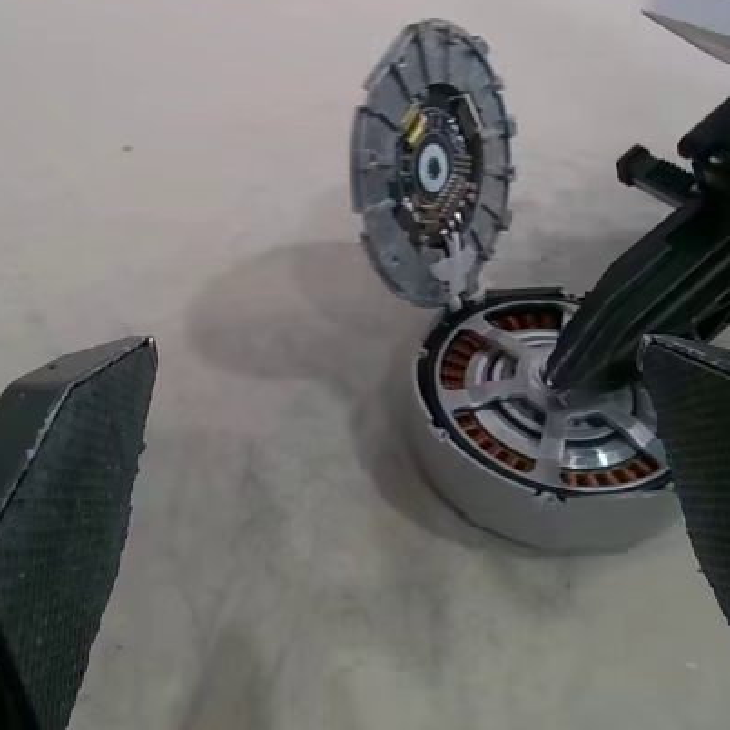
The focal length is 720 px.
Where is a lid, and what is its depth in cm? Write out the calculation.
Pixel: (433, 171)
Edges: (425, 306), (439, 21)
Apparent size = √((439 − 425)² + (306 − 21)²) = 285 px
Real size ≈ 8.7 cm
Depth = focal length × real size / apparent size = 720 × 8.7 / 285 = 22.0 cm
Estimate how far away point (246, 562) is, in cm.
19.2
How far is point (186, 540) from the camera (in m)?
0.198
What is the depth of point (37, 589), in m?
0.066
